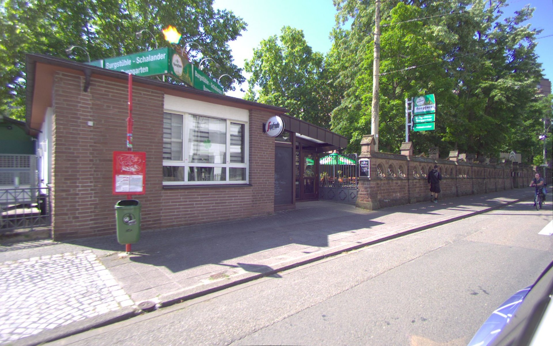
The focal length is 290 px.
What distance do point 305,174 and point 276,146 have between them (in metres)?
3.94

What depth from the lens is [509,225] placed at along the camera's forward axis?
877 cm

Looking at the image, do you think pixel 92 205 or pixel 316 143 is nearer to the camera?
pixel 92 205

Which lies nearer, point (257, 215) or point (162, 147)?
point (162, 147)

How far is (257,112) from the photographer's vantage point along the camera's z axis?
29.3 ft

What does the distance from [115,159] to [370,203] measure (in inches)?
358

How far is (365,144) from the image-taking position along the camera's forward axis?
11.4 meters

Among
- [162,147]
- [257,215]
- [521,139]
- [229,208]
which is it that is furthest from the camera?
[521,139]

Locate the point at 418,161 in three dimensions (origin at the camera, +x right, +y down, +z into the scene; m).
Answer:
(7.23, -0.42, 14.19)

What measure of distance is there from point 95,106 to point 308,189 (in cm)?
960

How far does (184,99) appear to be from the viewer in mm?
7595

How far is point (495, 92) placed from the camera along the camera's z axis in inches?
1057

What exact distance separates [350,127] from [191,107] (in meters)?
11.5

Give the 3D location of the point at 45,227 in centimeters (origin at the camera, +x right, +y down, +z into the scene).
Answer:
(-472, 114, 593)

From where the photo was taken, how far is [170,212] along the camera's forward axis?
23.5 ft

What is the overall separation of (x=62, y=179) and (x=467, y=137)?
114ft

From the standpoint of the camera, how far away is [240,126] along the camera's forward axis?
10.2m

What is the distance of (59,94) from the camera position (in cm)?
568

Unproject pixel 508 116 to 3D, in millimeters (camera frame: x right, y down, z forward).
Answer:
(23584, -5096, 28581)

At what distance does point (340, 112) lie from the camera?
24.2m

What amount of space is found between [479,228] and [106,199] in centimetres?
974

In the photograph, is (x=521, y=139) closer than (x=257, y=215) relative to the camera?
No

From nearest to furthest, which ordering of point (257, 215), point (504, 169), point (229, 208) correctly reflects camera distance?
1. point (229, 208)
2. point (257, 215)
3. point (504, 169)
